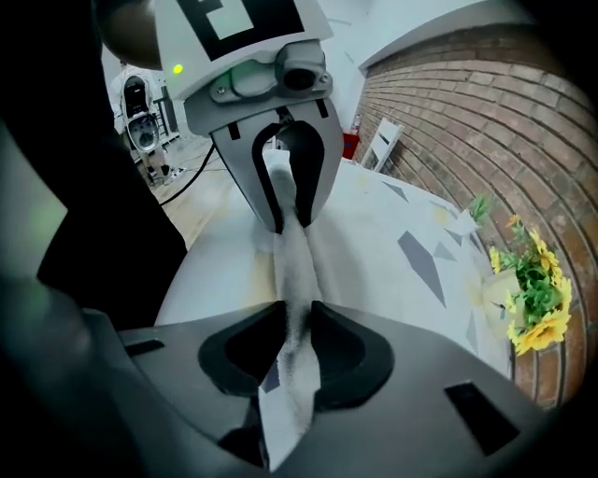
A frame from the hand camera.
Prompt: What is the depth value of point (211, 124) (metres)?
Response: 0.070

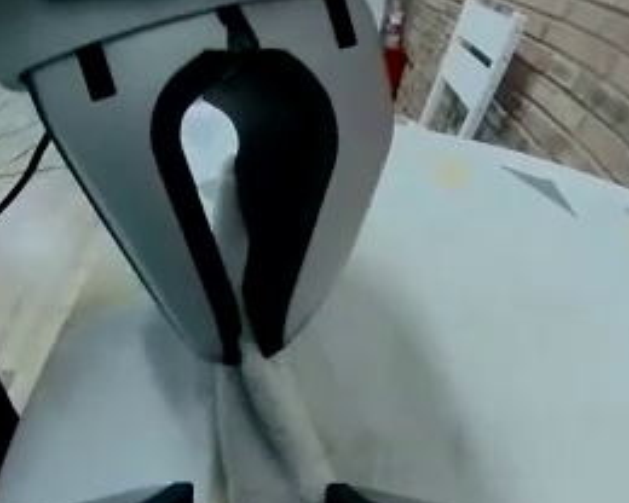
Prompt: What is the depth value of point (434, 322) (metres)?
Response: 0.173

